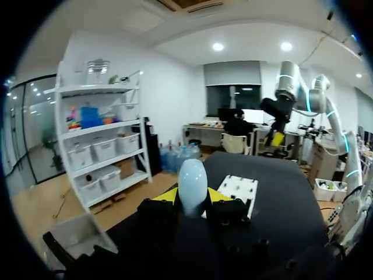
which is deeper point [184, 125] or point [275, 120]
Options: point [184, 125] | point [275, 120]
point [184, 125]
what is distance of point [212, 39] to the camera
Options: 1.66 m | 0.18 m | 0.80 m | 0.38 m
1.66 m
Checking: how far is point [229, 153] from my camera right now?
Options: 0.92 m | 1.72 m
0.92 m
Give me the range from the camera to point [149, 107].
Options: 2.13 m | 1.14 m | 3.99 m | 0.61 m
2.13 m
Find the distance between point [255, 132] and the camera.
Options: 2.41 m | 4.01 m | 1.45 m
2.41 m
